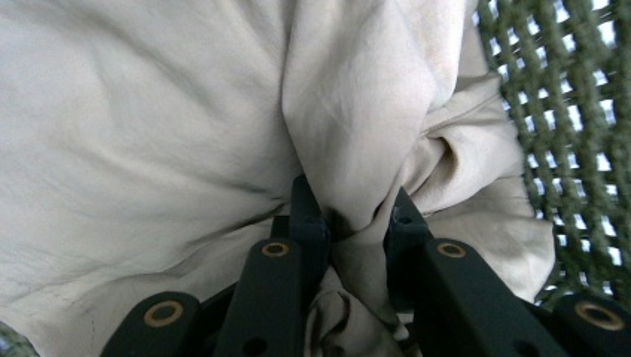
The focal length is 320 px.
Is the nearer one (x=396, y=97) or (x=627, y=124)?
(x=396, y=97)

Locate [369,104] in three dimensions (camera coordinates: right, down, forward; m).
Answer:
(0.014, -0.019, 0.082)

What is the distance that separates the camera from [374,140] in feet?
0.273

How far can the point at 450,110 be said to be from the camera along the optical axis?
0.157 meters

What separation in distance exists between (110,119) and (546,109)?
7.42 inches

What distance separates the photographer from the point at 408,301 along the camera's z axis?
0.262 feet

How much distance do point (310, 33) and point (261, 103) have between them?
3.1cm

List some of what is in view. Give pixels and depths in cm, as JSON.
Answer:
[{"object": "beige cloth", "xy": [185, 112], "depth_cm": 10.9}]

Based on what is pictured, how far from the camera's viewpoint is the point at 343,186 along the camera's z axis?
0.086 metres

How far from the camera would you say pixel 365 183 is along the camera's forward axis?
85 mm

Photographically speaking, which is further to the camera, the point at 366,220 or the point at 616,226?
the point at 616,226

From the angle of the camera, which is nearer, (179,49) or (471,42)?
(179,49)

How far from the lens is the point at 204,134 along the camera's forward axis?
0.369ft

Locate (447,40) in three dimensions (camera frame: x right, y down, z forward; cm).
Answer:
(4.3, -4.4, 10.3)

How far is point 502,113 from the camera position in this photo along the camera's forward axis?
169mm

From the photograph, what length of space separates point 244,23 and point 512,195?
16.3 cm

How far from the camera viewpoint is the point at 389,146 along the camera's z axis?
0.084 meters

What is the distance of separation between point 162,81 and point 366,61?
67mm
